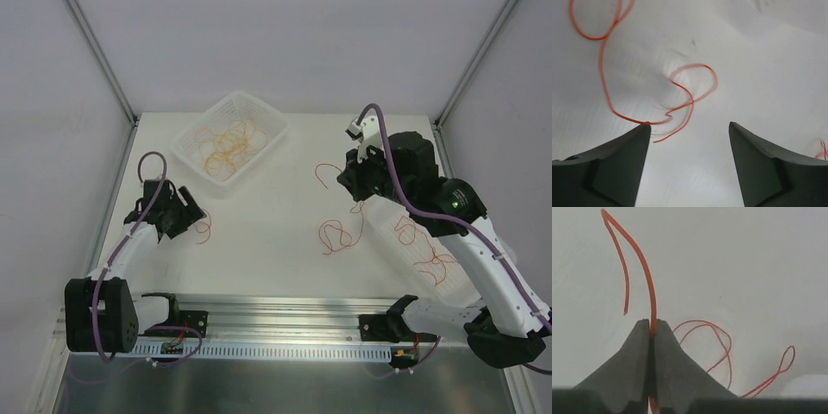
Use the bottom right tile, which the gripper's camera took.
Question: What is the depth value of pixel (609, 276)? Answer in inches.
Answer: ~20.0 in.

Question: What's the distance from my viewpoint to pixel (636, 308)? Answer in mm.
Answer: ~505 mm.

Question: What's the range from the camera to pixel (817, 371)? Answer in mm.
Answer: ~515 mm.

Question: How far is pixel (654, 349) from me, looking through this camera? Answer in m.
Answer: ~0.111 m.

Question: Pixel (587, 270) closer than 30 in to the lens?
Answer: Yes.

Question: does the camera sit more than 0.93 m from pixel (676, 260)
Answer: No.

